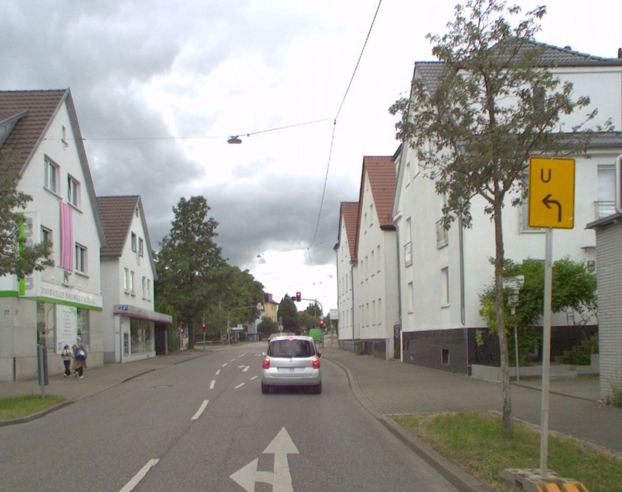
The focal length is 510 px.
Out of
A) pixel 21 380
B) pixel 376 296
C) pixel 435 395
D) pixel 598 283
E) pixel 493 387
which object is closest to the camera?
pixel 598 283

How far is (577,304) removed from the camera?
15101 millimetres

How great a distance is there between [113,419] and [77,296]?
16.1 m

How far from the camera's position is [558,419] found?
8402mm

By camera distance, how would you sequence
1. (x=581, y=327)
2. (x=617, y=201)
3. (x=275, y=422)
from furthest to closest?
(x=581, y=327) → (x=275, y=422) → (x=617, y=201)

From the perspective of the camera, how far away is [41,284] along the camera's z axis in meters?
20.0

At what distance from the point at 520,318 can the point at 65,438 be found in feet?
39.5

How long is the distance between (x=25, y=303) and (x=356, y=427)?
15.5 metres

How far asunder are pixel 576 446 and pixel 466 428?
163 centimetres

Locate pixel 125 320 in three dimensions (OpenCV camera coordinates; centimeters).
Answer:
(-1187, 463, 3135)

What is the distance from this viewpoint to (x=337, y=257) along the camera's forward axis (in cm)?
5021

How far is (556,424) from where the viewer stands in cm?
807

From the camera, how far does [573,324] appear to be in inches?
669

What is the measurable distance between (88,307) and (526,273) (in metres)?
20.2

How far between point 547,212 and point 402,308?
20520 mm

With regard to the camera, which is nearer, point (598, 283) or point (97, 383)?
point (598, 283)

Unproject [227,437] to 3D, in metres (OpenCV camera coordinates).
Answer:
(-1.29, 2.88, 7.34)

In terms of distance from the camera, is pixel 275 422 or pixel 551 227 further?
pixel 275 422

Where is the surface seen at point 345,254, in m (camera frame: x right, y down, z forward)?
(2.84, 0.94, 44.90)

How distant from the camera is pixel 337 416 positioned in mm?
9492

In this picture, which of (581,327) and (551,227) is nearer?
(551,227)

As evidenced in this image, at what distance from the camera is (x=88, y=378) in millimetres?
19083

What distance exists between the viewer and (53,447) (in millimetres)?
6863
